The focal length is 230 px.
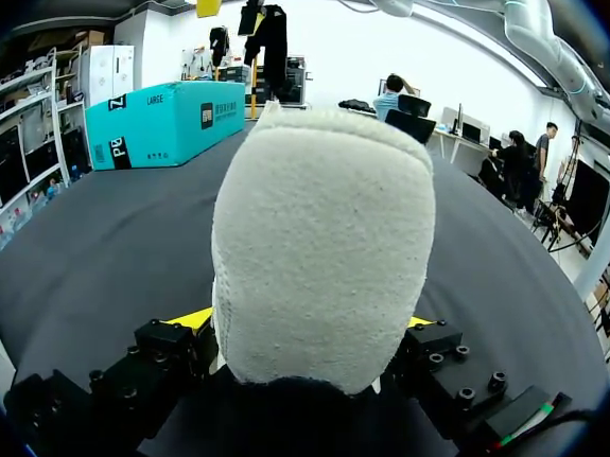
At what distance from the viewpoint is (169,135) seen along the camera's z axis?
12.19 inches

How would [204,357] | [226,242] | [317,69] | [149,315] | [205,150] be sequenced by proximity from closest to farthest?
1. [226,242]
2. [204,357]
3. [149,315]
4. [205,150]
5. [317,69]

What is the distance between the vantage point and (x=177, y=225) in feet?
0.669

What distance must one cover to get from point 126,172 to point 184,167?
136 mm

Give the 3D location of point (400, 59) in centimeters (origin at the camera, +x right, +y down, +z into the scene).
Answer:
(135.1, -234.0, 225.5)

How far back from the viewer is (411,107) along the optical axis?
4.875ft

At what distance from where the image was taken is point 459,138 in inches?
91.97

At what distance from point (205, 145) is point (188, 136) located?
0.076 metres

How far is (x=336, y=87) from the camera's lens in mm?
2568

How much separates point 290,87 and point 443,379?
2.838 metres

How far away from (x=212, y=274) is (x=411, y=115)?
1.906 metres

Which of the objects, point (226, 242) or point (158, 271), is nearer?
point (226, 242)

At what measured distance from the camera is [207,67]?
2.446m

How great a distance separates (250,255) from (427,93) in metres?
3.626

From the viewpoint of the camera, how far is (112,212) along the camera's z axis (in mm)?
211

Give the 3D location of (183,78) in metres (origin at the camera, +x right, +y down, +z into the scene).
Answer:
(-1.865, -2.304, 2.499)

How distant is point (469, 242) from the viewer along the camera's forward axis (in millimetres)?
220

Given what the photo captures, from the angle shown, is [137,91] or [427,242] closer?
[427,242]

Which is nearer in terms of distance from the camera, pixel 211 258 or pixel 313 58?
pixel 211 258

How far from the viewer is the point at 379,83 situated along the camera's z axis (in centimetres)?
248.7

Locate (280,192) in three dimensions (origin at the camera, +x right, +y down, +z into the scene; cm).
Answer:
(-0.5, -0.8, 4.8)

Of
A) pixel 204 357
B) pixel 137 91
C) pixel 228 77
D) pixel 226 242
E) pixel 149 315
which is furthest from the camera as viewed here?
pixel 228 77

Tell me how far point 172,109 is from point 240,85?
0.348 m
